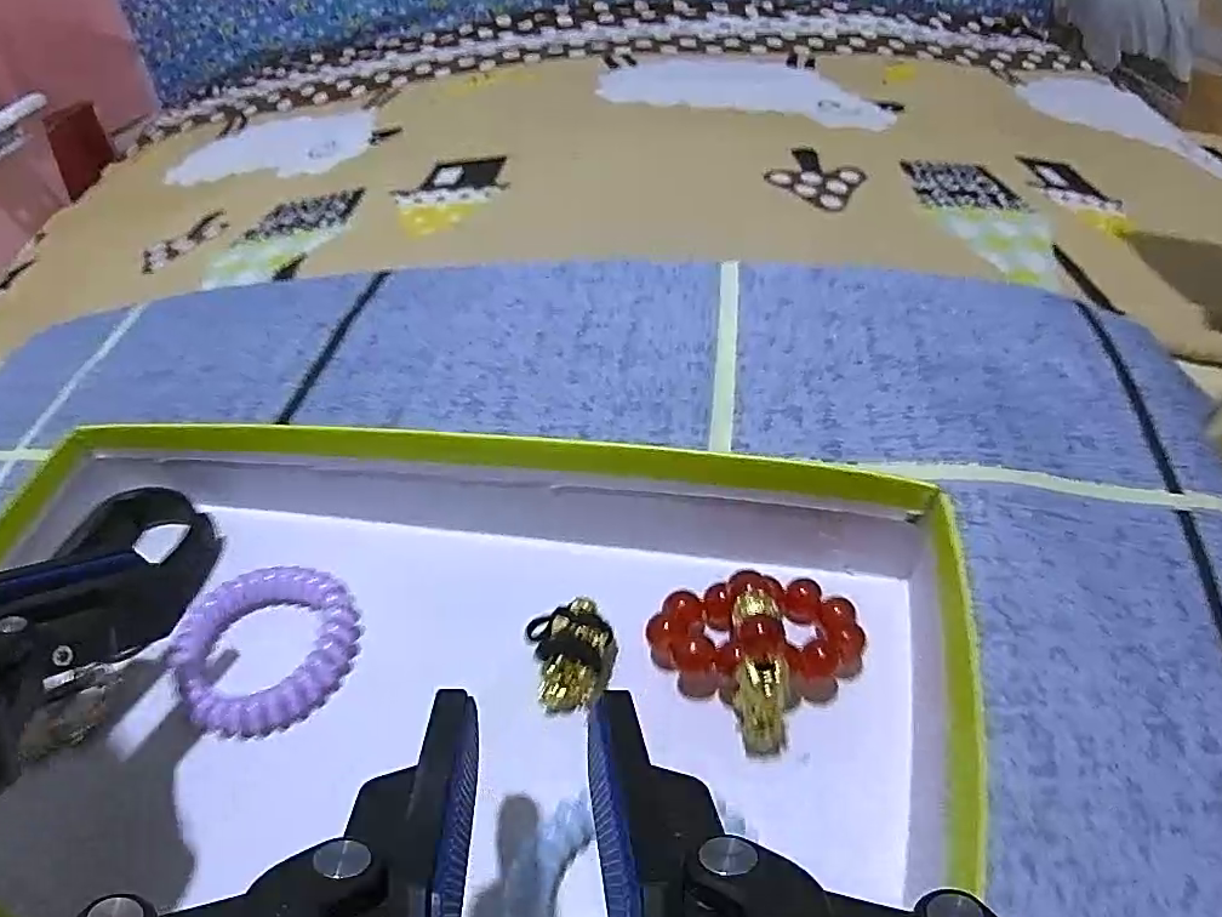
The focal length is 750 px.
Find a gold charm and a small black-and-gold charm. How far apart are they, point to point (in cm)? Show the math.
Gold charm: pixel (763, 705), depth ≈ 13.9 cm
Small black-and-gold charm: pixel (572, 661), depth ≈ 16.5 cm
Difference in the image plane ≈ 3.7 cm
Depth difference = 16.5 - 13.9 = 2.6 cm
Straight-line distance = √(difference in the image plane² + depth difference²) = √(3.7² + 2.6²) = 4.5 cm
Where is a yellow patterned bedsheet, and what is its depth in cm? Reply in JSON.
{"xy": [655, 176], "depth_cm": 54.1}
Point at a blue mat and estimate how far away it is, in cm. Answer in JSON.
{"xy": [1140, 637], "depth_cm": 14.5}
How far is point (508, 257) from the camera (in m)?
0.47
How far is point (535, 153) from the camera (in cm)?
61.4
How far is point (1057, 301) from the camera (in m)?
0.24
